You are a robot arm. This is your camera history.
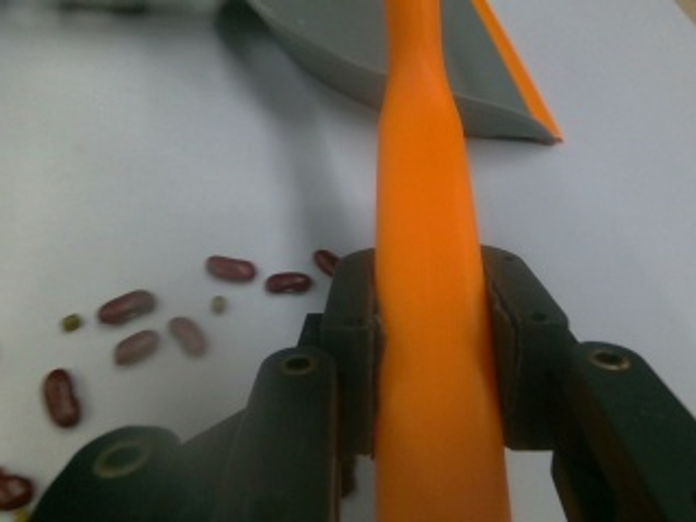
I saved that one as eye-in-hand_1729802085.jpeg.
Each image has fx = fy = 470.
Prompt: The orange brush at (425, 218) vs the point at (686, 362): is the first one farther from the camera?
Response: Nope

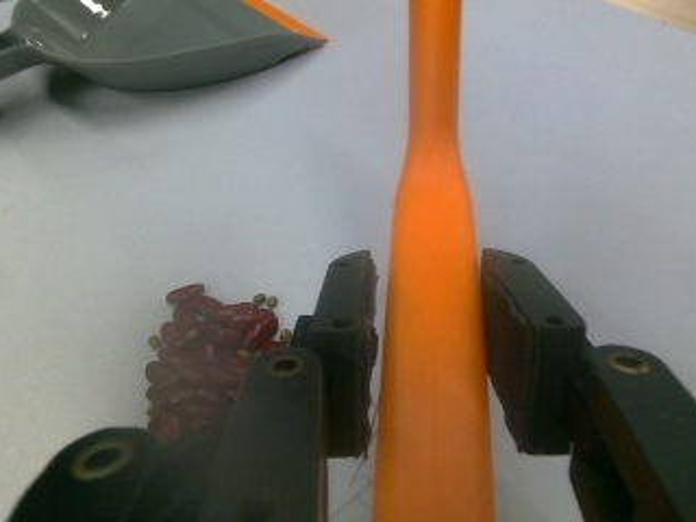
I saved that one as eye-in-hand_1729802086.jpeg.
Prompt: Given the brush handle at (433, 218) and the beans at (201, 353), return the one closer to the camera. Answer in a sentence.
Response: From the camera's viewpoint, the closer of the brush handle at (433, 218) and the beans at (201, 353) is the brush handle.

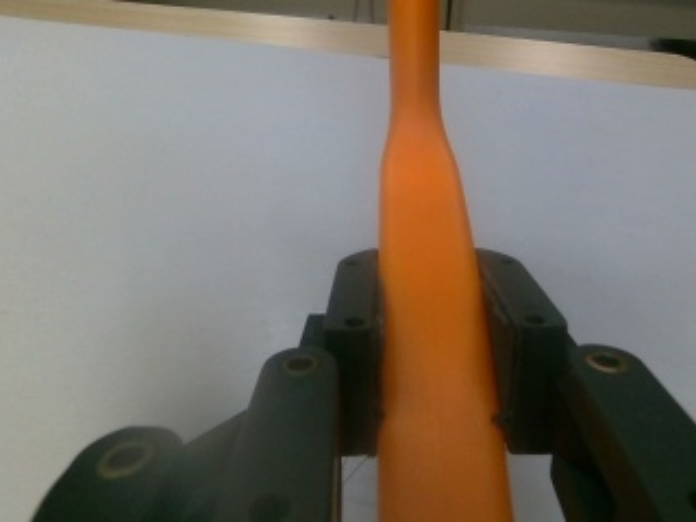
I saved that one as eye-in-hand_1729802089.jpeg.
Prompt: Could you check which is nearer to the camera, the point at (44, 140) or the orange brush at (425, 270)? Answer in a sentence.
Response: Checking the point at (44, 140) against the orange brush at (425, 270), the one with less depth is the orange brush at (425, 270).

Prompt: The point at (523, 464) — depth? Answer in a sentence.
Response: The point at (523, 464) is at a depth of 14.5 cm.

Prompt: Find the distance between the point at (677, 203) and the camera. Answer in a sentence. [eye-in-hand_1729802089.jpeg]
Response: Seen from the camera, the point at (677, 203) lies at a depth of 22.1 cm.

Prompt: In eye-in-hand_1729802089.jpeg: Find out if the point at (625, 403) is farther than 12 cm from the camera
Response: Nope

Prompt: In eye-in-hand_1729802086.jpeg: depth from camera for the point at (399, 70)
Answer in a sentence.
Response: The picture puts the point at (399, 70) at a depth of 27.7 cm.

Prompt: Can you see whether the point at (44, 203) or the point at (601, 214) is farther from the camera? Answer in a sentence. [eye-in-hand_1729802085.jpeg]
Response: Comparing the point at (601, 214) and the point at (44, 203), the more distant object is the point at (601, 214).

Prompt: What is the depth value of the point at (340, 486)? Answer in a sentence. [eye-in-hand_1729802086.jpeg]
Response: The point at (340, 486) sits 14.8 cm from the camera.

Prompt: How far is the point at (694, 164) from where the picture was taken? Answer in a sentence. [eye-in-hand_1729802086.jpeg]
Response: The point at (694, 164) has a depth from the camera of 20.5 cm.

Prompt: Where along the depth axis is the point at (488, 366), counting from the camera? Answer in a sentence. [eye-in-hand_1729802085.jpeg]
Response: From the lens, the point at (488, 366) is about 8.0 cm away.

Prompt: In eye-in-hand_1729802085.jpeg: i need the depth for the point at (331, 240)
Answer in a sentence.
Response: The point at (331, 240) lies at roughly 17.1 cm from the camera.

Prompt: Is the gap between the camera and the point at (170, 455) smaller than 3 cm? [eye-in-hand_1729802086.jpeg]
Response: Nope

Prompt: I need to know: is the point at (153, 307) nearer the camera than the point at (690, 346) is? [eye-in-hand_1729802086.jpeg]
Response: Nope

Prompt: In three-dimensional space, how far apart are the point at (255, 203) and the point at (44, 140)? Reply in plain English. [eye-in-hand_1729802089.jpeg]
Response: Straight-line distance, the point at (255, 203) to the point at (44, 140): 15.0 cm.

